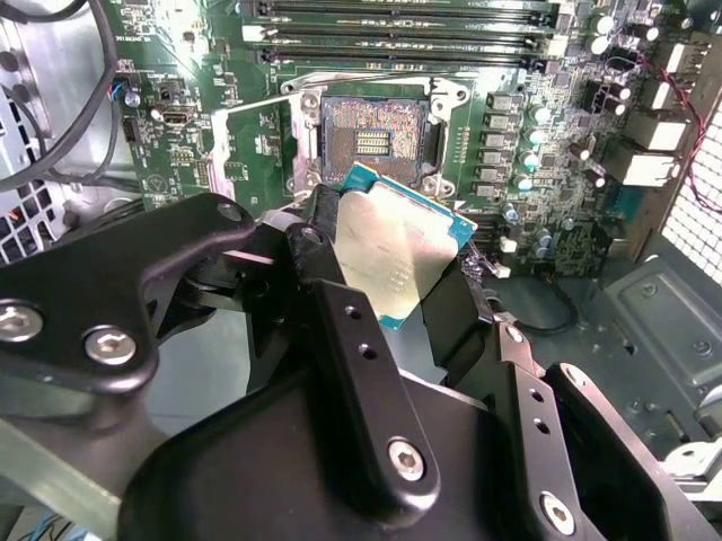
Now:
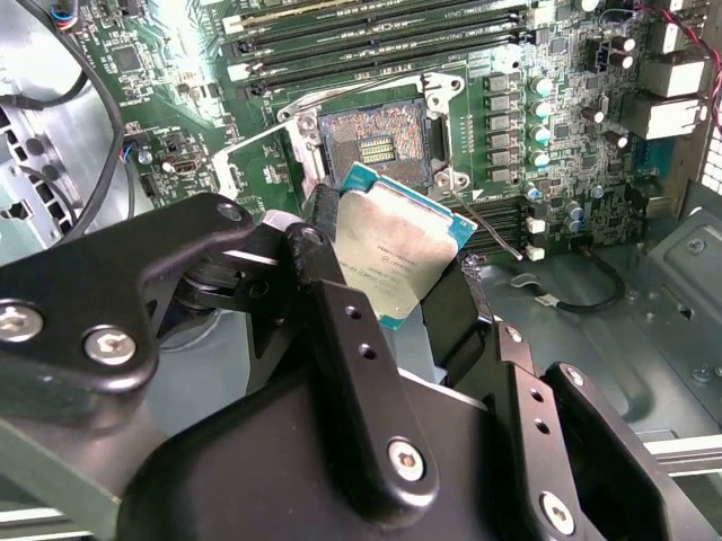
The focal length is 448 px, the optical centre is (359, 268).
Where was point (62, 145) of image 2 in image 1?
[40, 67]
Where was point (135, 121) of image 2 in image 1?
[130, 59]
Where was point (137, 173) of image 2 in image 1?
[120, 114]
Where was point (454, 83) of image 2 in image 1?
[459, 93]
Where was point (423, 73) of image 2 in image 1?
[433, 77]
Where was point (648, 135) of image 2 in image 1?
[624, 181]
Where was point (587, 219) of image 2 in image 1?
[553, 248]
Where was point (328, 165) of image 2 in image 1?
[322, 147]
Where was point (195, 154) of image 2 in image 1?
[188, 108]
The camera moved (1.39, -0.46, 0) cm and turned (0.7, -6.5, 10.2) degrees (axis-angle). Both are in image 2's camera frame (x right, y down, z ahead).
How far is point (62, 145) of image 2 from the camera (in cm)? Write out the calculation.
In image 1: (40, 67)
Lens distortion: small
Corrected for the turn = (40, 67) rotated by (-0.7, 6.5, -10.2) degrees = (85, 138)
Parallax in x = 85 − 62 = 23 px
Pixels from centre = 85 − 359 = -274 px
Depth = (focal length × move right − pixels from centre × move ahead) / parallax = (448 × 1.39 − (-274) × 0) / 23 = (622.72 − 0) / 23 = 622.72 / 23 = 27.1 cm
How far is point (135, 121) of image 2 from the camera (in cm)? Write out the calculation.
In image 1: (130, 59)
Lens distortion: small
Corrected for the turn = (130, 59) rotated by (-0.7, 6.5, -10.2) degrees = (161, 113)
Parallax in x = 161 − 135 = 26 px
Pixels from centre = 161 − 359 = -198 px
Depth = (focal length × move right − pixels from centre × move ahead) / parallax = (448 × 1.39 − (-198) × 0) / 26 = (622.72 − 0) / 26 = 622.72 / 26 = 24.0 cm
